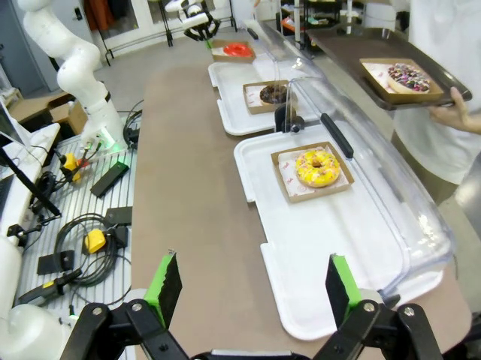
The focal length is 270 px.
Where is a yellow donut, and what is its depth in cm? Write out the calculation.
Location: (318, 169)
Edges: (296, 168), (340, 168)
Apparent size = 340 - 296 = 44 px
Real size ~ 9.3 cm
Distance = focal length * real size / apparent size = 270 * 9.3 / 44 = 57.1 cm
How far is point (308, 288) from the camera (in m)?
0.429
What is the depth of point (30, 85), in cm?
324.0
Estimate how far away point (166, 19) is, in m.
3.377
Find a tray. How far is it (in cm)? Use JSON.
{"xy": [364, 223], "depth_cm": 48.8}
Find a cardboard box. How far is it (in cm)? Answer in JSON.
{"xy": [321, 191], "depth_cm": 52.8}
